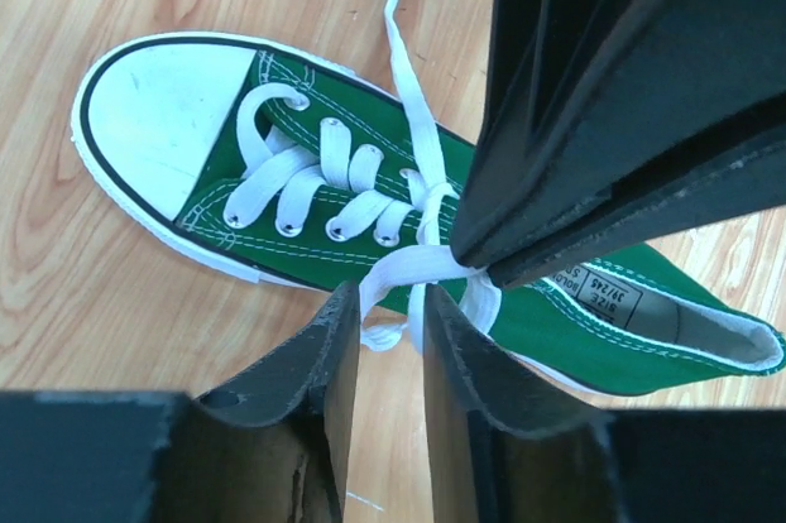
After rotating the photo 90 degrees clockwise, is the sneaker at (287, 173) higher or lower than the white toe cap at (161, 95)?
Answer: Lower
Scanning the image from left to right, is the white toe cap at (161, 95) passed before the sneaker at (287, 173)?
Answer: Yes
